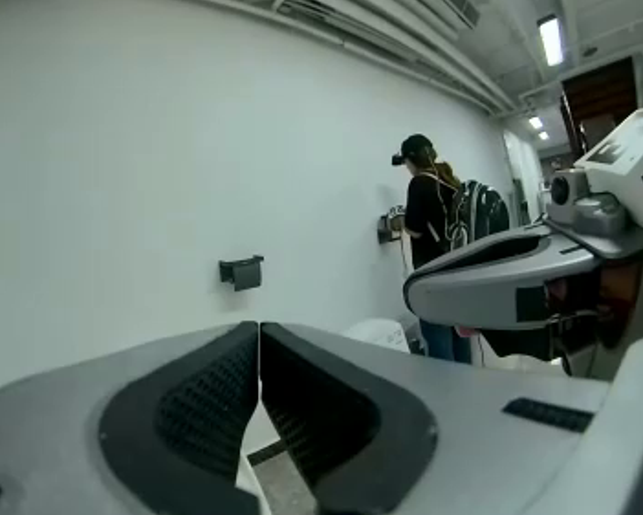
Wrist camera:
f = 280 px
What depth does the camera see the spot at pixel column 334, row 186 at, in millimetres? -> 1619 mm
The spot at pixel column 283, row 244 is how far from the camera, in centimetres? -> 138.2 cm
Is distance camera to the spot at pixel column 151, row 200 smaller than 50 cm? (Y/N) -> N
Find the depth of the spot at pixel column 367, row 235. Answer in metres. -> 1.817 m
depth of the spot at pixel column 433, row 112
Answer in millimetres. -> 2605 mm
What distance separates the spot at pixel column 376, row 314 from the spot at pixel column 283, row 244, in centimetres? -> 86.7 cm
